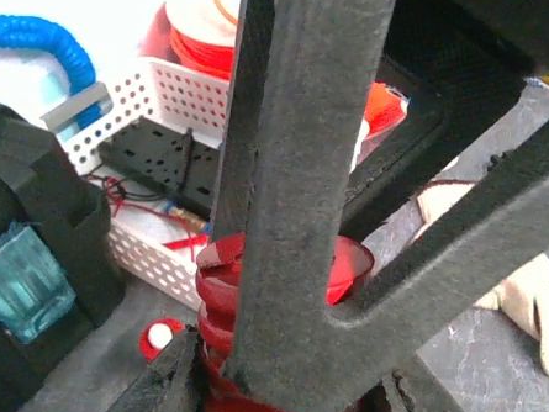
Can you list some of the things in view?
There are black gripper parts, a ridged red object, a basket with holes, a blue coiled tube, some wires and a grey surface.
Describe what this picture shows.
A close-up view past a black gripper and a ridged red object shows a cluttered grey surface with a white perforated basket holding a black piece with holes and some wires.
For this photo, is pixel [438, 375] or the white basket near [156, 152] closer to the camera?
pixel [438, 375]
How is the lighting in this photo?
It is bright, with the top left corner washed out to white.
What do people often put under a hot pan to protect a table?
A trivet
How far is pixel [379, 386] from me, looking through this camera in inches? A rough figure will do. Say it as you would aloud.
three inches
